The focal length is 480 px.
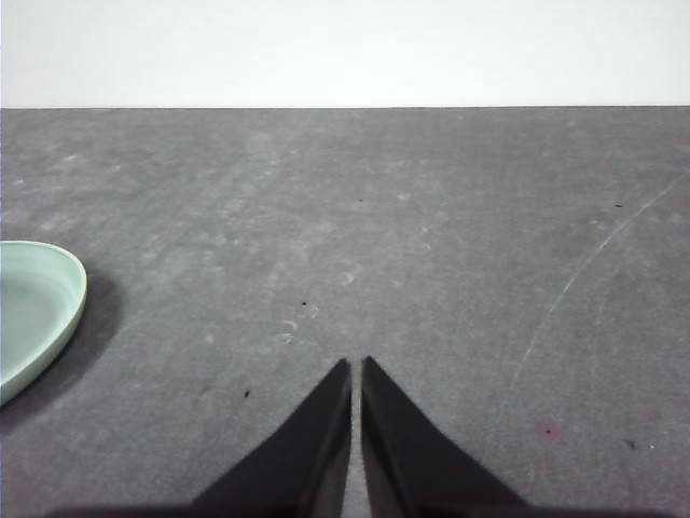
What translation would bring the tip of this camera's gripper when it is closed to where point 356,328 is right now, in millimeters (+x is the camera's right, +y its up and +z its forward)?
(1, -16, 189)

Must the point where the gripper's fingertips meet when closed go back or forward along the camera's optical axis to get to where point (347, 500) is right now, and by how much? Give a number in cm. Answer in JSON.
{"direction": "forward", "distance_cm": 9.3}

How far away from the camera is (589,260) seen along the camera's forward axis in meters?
0.364

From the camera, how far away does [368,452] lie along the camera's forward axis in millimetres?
108

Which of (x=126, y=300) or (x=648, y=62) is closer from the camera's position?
(x=126, y=300)

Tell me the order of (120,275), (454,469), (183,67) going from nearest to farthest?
1. (454,469)
2. (120,275)
3. (183,67)

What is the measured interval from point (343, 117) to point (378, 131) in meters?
0.079

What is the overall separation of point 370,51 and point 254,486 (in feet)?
2.213

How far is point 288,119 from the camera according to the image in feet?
2.235

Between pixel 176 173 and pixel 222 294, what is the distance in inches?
9.79

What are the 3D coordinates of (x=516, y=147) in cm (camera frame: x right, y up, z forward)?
(18.6, 12.6, 55.7)

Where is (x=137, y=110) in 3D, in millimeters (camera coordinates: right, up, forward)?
(-333, 226, 752)

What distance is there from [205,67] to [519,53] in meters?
0.438

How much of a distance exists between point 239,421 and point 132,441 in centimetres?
5.4

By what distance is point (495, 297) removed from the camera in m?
0.333

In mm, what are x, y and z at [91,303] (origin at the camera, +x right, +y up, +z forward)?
(-186, -33, 347)

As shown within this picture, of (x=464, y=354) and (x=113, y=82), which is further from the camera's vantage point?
(x=113, y=82)

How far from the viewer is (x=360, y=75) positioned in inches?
26.98

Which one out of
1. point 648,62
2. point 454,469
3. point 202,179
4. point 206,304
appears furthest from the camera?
point 648,62

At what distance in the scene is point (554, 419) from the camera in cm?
24.8

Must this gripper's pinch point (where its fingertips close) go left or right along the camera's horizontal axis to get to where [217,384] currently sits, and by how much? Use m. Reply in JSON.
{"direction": "left", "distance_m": 0.078}

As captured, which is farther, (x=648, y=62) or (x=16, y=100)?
(x=16, y=100)

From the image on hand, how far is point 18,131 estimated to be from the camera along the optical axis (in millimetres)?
696

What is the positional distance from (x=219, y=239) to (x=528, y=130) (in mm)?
402

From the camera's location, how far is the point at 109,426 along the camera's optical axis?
25.6 cm

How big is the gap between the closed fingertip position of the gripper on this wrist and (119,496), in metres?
0.167

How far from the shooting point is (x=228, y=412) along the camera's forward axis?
0.851 feet
